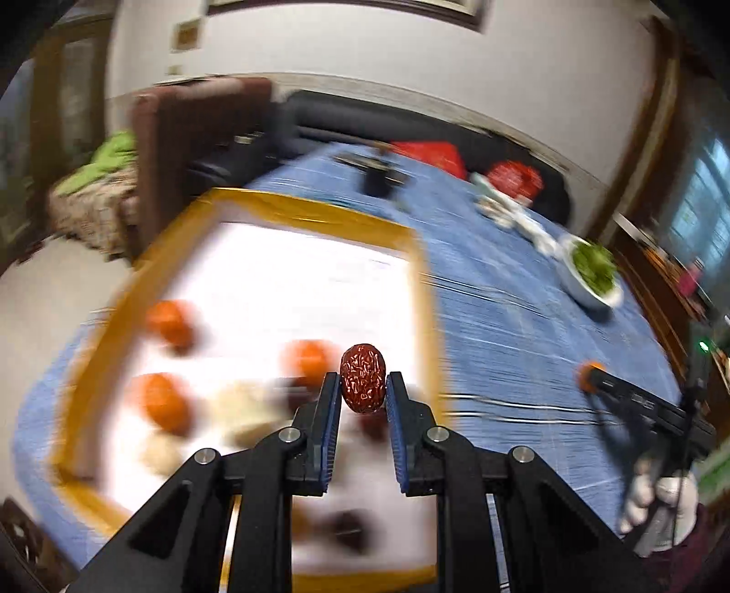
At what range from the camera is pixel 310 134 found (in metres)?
1.30

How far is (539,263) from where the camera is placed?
1.365ft

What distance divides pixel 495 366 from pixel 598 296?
305 millimetres

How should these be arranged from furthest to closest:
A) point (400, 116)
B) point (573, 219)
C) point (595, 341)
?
point (573, 219), point (400, 116), point (595, 341)

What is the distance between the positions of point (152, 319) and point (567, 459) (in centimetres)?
35.7

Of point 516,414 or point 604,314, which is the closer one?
point 516,414

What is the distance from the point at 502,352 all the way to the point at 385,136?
54.03 inches

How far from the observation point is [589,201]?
1.38m

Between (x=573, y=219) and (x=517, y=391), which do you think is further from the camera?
(x=573, y=219)

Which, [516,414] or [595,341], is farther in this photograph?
[595,341]

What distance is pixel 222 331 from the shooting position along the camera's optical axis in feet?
0.64

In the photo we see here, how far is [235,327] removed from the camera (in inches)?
7.94

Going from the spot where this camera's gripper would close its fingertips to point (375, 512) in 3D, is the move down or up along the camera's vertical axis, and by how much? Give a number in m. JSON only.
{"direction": "down", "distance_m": 0.087}

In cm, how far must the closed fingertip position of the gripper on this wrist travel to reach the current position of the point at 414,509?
9.6

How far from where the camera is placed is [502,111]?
1212 millimetres

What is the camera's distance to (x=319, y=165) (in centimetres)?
48.1

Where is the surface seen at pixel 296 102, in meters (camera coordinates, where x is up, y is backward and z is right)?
(1.144, -1.232, -0.377)

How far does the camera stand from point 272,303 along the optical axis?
0.750 ft

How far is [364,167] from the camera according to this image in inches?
16.83

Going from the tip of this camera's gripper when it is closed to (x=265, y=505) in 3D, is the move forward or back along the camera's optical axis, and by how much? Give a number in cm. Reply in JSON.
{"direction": "back", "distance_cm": 8.1}

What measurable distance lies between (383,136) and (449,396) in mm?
1429

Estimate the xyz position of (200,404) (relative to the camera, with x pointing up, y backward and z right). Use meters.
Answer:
(-0.064, -0.153, -0.107)

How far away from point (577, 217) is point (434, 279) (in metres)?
1.93

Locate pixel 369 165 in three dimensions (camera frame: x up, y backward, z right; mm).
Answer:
(233, -421, 8)

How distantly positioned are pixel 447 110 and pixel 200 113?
132.8 centimetres

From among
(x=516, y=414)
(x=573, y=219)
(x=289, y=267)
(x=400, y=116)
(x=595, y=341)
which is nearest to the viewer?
(x=516, y=414)

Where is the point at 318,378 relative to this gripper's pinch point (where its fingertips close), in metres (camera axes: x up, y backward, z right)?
(-0.010, -0.040, -0.028)
